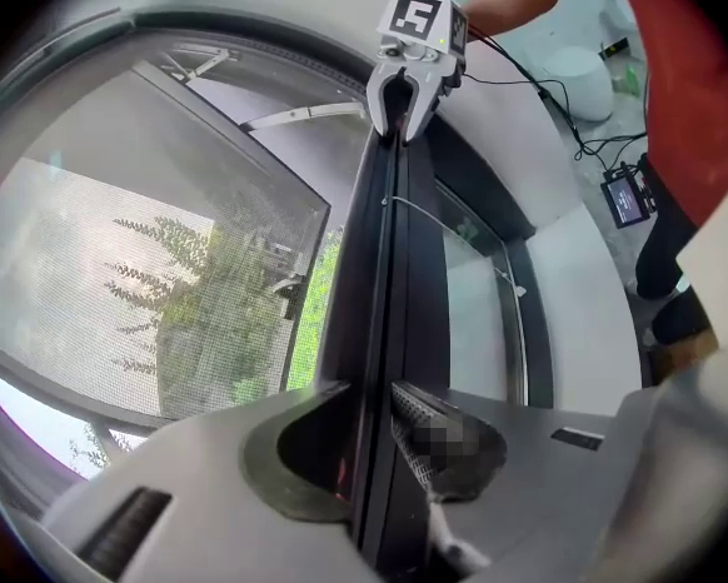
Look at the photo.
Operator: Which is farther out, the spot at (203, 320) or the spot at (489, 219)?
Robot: The spot at (489, 219)
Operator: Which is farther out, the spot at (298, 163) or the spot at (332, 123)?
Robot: The spot at (298, 163)
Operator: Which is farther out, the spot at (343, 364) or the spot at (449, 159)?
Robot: The spot at (449, 159)
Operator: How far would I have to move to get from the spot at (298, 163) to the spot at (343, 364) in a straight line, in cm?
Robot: Approximately 59.3 cm
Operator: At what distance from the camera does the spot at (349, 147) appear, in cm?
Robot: Approximately 45.0 cm
